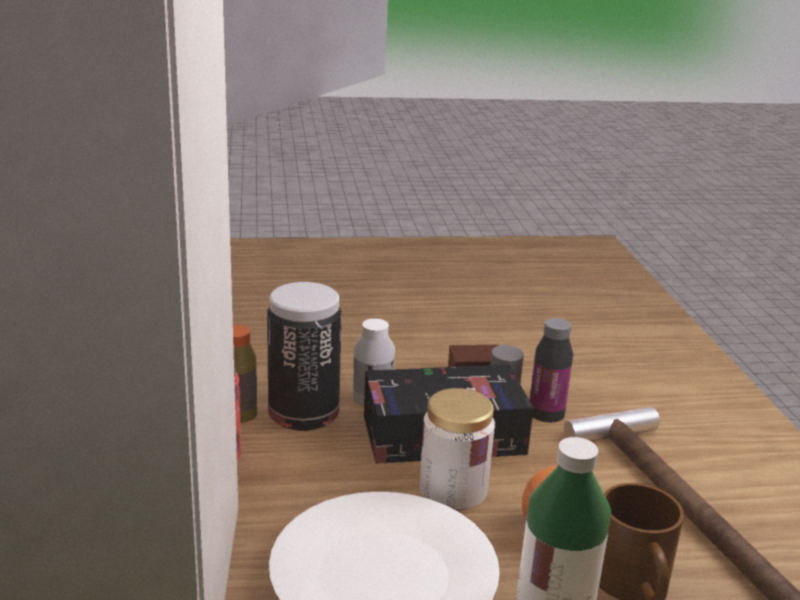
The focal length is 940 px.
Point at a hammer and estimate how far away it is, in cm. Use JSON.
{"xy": [684, 493], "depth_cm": 95.2}
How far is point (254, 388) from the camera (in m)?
1.07
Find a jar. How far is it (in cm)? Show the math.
Location: (304, 355)
Endpoints: (304, 282), (304, 430)
Apparent size = 430 - 282 = 148 px
Real size ≈ 16.5 cm
Distance = focal length × real size / apparent size = 940 × 16.5 / 148 = 104.8 cm
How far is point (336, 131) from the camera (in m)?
4.64
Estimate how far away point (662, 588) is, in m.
0.79
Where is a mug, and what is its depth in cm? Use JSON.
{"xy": [638, 547], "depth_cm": 81.5}
